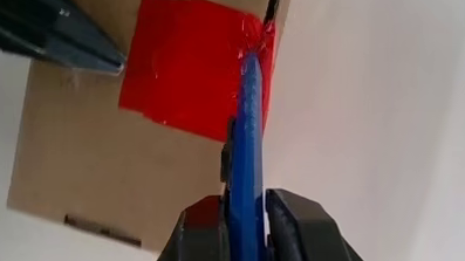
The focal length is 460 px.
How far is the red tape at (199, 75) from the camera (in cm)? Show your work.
Real size ≈ 3.8 cm
Edge pixels: (188, 130), (215, 4)
Size in pixels = √((215 - 188)² + (130 - 4)²) = 129 px
Distance from the camera = focal length × real size / size in pixels = 460 × 3.8 / 129 = 13.6 cm
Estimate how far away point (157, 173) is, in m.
0.14
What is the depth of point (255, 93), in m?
0.10
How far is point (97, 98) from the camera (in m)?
0.15
